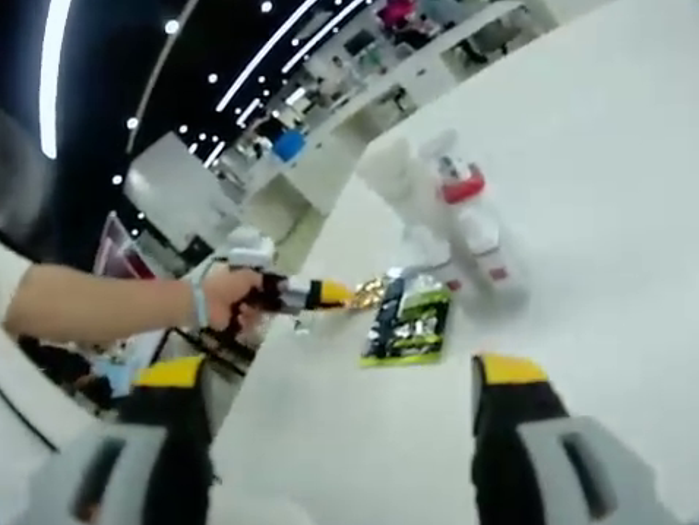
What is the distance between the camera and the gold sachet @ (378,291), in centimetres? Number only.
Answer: 45.7
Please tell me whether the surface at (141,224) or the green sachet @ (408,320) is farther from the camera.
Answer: surface at (141,224)
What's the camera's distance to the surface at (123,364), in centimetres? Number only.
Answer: 57.4
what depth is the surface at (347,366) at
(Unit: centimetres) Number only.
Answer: 39.1
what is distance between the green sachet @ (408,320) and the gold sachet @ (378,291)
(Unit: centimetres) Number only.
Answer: 10.1
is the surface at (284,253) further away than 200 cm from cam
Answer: Yes.
